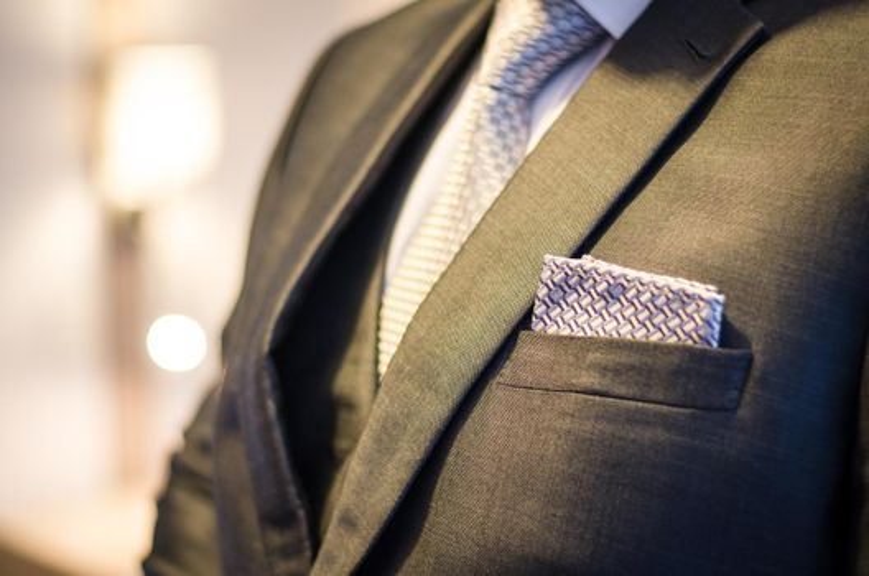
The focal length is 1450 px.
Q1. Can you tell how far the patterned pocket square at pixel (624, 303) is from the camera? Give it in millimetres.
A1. Approximately 629 mm.

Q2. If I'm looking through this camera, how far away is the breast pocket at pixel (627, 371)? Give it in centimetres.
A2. Around 62.1 cm.

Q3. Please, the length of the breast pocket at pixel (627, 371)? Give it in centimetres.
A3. It's 10.2 cm long.

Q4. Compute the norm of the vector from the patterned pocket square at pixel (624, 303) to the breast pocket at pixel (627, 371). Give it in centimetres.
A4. approx 3.0 cm

